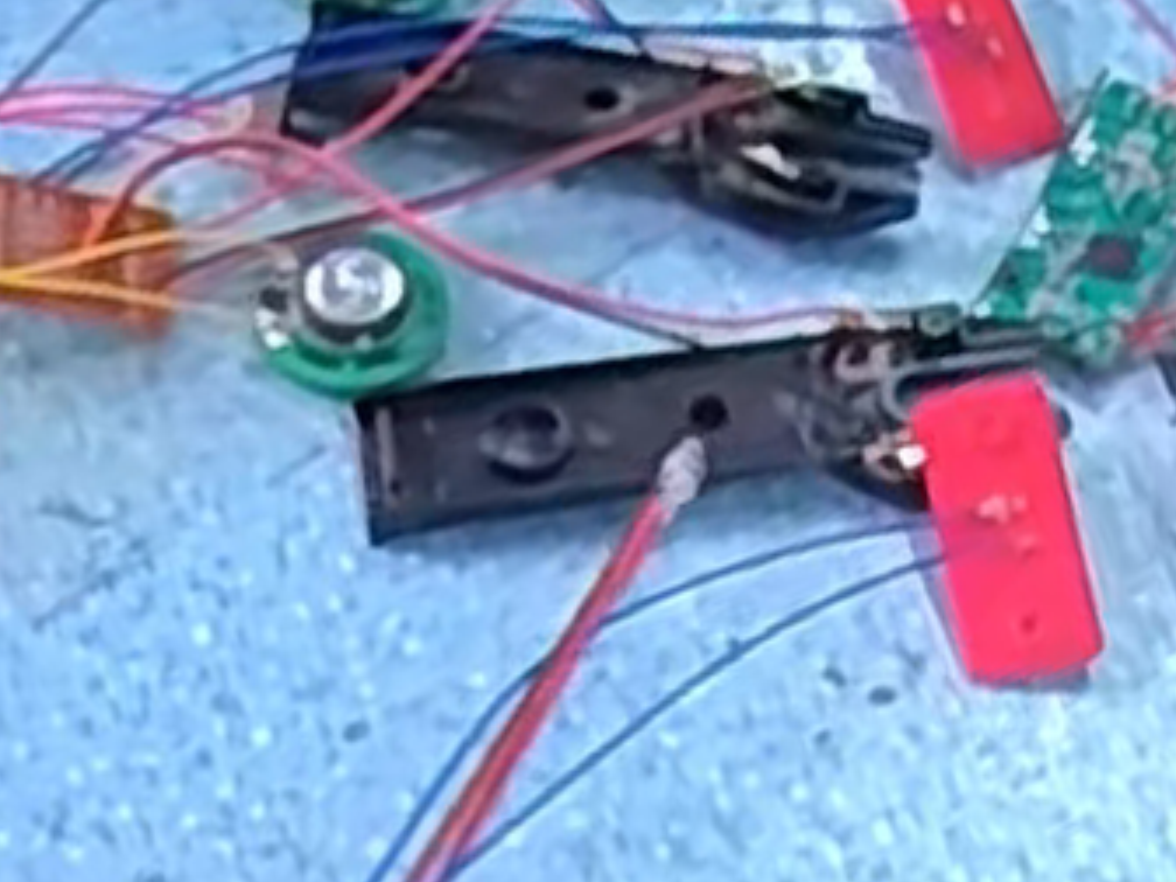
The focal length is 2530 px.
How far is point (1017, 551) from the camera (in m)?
0.327
